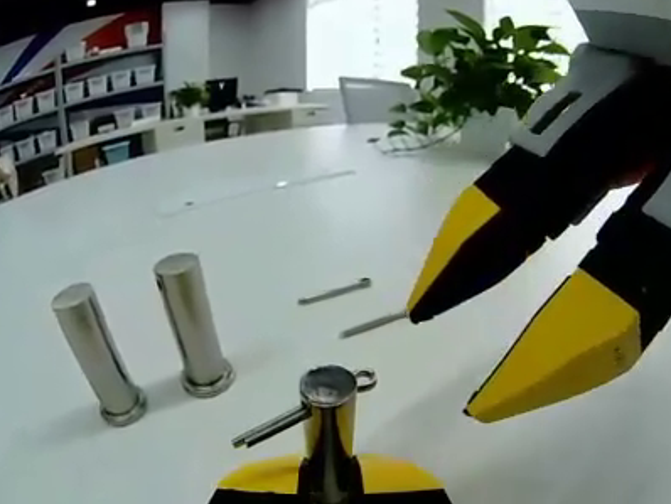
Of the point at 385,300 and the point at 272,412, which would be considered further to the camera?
the point at 385,300

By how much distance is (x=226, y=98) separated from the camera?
3.348 m

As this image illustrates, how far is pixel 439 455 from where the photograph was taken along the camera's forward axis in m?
0.122

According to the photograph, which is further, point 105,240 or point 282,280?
point 105,240

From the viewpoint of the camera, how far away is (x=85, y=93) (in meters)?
3.534

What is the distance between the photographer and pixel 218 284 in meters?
0.242

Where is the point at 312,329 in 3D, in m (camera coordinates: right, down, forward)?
(-0.013, 0.043, 0.197)

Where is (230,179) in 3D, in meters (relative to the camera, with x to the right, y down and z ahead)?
(-0.157, -0.112, 0.516)

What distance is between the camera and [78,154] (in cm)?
357.4

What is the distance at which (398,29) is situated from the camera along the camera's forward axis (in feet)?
9.416

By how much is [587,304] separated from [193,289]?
132mm

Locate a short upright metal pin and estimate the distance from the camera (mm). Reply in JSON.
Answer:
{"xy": [327, 417], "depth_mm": 79}

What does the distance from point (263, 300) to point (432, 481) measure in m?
0.165

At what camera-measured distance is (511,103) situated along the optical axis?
65.2 cm

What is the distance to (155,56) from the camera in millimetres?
4018

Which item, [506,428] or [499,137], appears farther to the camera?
[499,137]

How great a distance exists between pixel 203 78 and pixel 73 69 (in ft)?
6.343

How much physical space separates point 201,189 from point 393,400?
419 millimetres

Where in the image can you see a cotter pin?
(268, 427)
